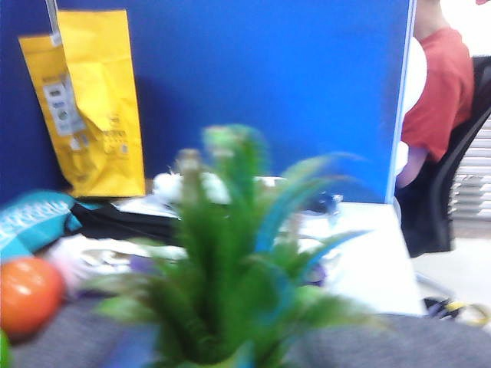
- Quick one: lateral offset from the jaws to the orange fruit @ [27, 294]?
(1) 0.20 m to the left (2) 0.20 m to the right
- 1
- How far to go forward till I'm level with the orange fruit @ [27, 294]?
(1) 0.09 m (2) 0.16 m
- 2
